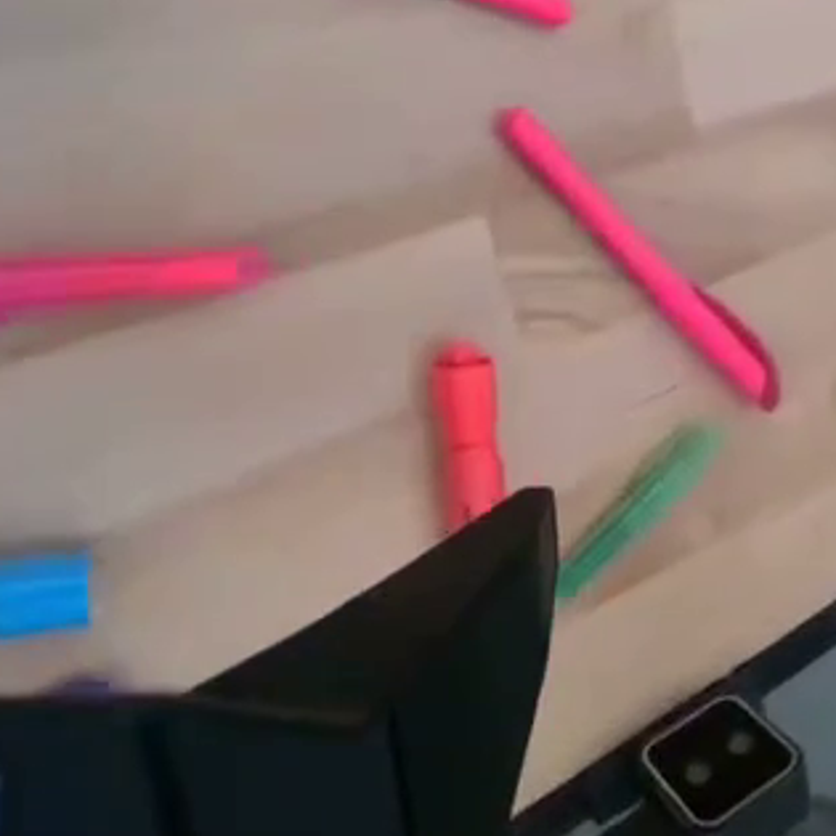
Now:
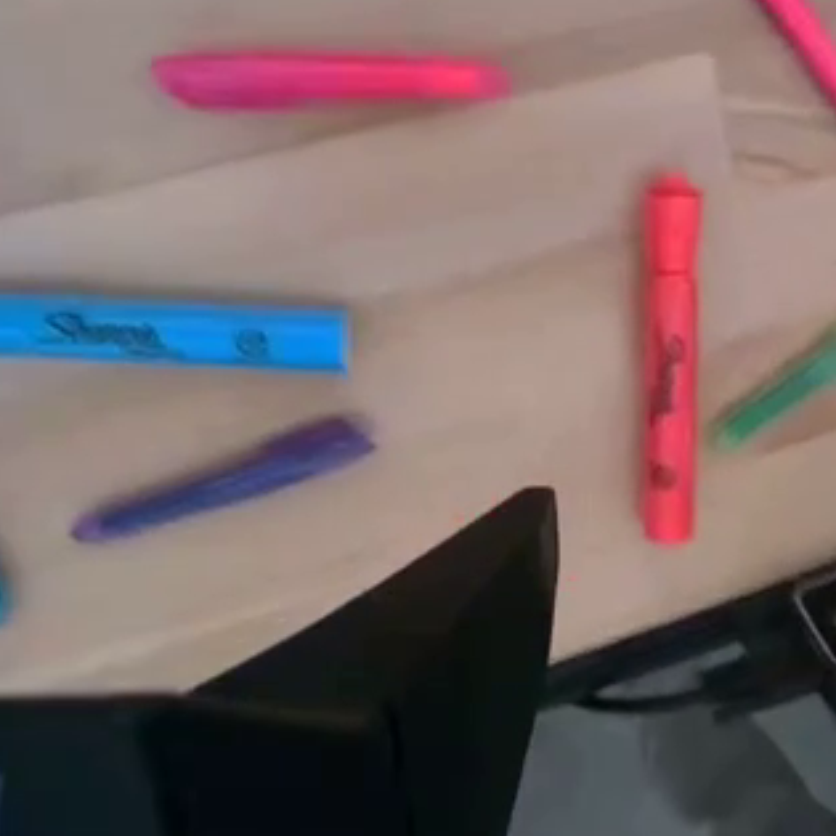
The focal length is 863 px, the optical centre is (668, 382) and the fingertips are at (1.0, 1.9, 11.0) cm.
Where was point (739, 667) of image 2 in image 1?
out of view
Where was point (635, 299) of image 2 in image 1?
[434, 478]
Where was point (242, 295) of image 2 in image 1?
out of view
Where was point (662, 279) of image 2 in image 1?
[461, 454]
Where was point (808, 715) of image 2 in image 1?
out of view
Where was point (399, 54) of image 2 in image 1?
[140, 249]
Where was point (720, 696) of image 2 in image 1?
out of view
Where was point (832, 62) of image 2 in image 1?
[604, 215]
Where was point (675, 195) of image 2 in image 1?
[465, 365]
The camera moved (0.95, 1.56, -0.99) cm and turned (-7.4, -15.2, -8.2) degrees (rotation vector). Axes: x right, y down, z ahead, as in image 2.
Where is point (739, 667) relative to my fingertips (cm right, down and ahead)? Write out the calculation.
Match in image 1: out of view, so can't triangulate
Depth by eye ≈ 32.0 cm
Right of the camera = (x - centre x) * depth / focal length = (739 - 668) * 32.0 / 863 = 2.6 cm
Down from the camera = (y - centre y) * depth / focal length = (667 - 382) * 32.0 / 863 = 10.6 cm
Offset = (right, down, depth) - fingertips = (2.6, 10.6, 32.0) - (1.0, 1.9, 11.0) = (1.6, 8.7, 21.0) cm
Between the fingers? no
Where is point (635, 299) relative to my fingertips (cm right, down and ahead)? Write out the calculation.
Match in image 1: (434, 478)
Lens distortion: small
With the camera's turn undone = (434, 478) rotated by (7.4, 15.2, 8.2) degrees = (666, 348)
Shift in y = 348 - 299 = 49 px
Pixels from centre = 348 - 382 = -34 px
Depth = (focal length * move down - pixels from centre * move ahead) / shift = (863 * 1.56 - (-34) * (-0.99)) / 49 = (1346.28 - 33.66) / 49 = 1312.62 / 49 = 26.8 cm
Right of the camera = (x - centre x) * depth / focal length = (635 - 668) * 26.8 / 863 = -1.0 cm
Down from the camera = (y - centre y) * depth / focal length = (299 - 382) * 26.8 / 863 = -2.6 cm
Offset = (right, down, depth) - fingertips = (-1.0, -2.6, 26.8) - (1.0, 1.9, 11.0) = (-2.0, -4.5, 15.8) cm
Between the fingers? no
